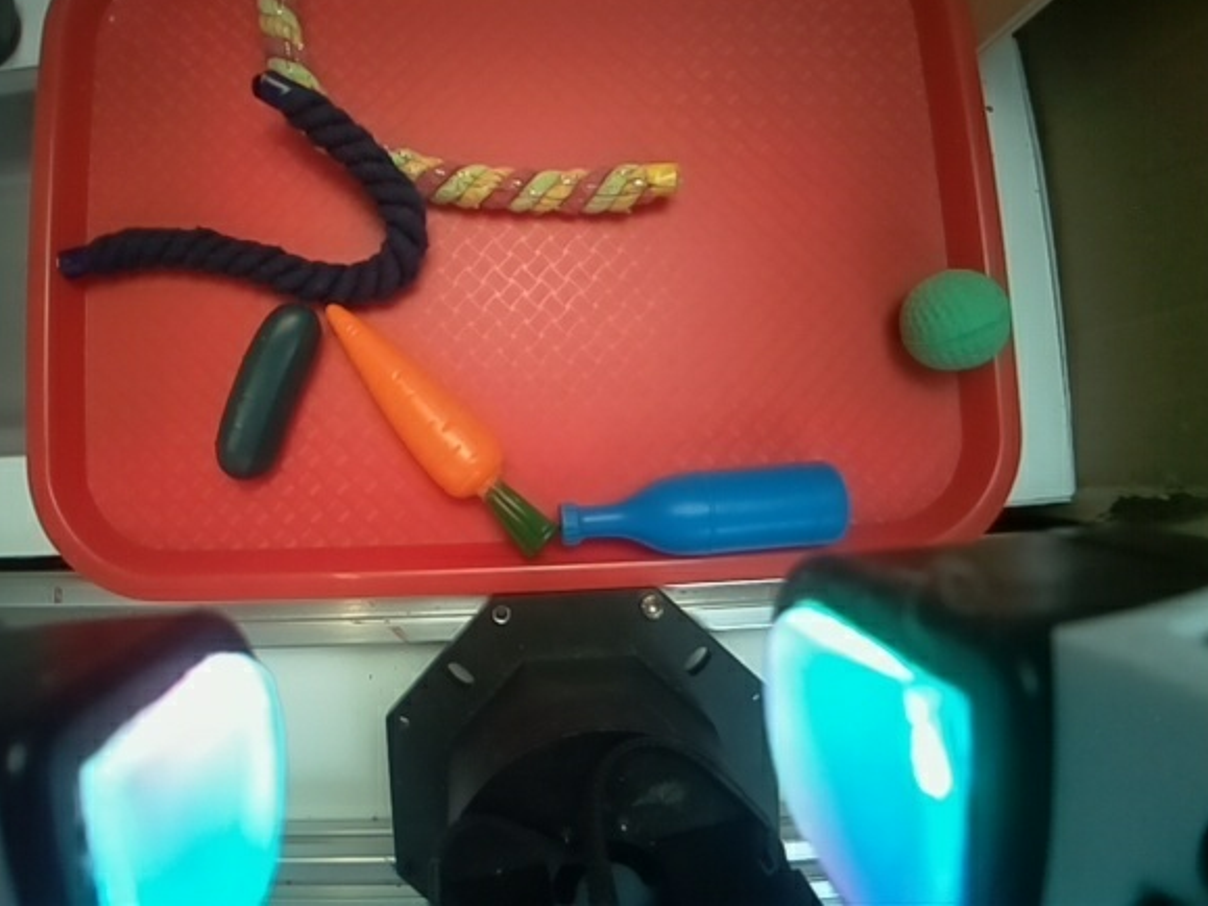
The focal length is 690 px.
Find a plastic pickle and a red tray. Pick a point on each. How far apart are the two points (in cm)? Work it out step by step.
Plastic pickle: pixel (266, 391), depth ≈ 26.0 cm
Red tray: pixel (770, 30), depth ≈ 29.6 cm
Difference in the image plane ≈ 26.3 cm
Depth difference = 29.6 − 26.0 = 3.6 cm
Distance = √(difference in the image plane² + depth difference²) = √(26.3² + 3.6²) = 26.5 cm
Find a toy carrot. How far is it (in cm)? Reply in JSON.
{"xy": [418, 408], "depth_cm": 26.1}
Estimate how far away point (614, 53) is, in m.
0.29
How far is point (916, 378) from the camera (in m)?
0.29
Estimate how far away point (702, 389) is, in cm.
28.5
